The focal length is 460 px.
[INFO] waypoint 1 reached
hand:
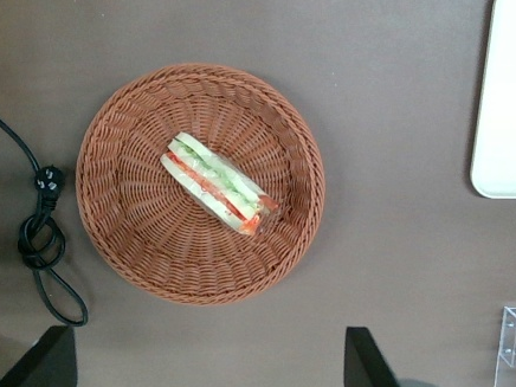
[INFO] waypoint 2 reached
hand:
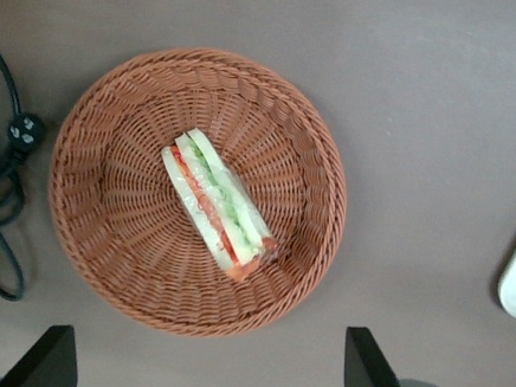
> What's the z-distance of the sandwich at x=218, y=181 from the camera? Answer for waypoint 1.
Around 19.4in.
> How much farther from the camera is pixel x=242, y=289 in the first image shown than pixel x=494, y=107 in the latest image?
4.5in.
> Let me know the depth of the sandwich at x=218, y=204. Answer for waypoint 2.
Around 15.8in.
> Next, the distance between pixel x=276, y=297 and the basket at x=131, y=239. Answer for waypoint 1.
Around 8.3in.
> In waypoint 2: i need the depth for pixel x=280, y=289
Around 19.0in.
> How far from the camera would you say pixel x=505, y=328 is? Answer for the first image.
Around 25.8in.
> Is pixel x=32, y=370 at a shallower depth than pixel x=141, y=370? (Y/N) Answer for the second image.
Y.
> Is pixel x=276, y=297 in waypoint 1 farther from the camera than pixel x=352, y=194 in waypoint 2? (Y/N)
Y.
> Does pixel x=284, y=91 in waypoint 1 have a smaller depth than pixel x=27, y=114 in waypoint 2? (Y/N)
N.
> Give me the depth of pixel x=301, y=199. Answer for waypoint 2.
Around 19.1in.
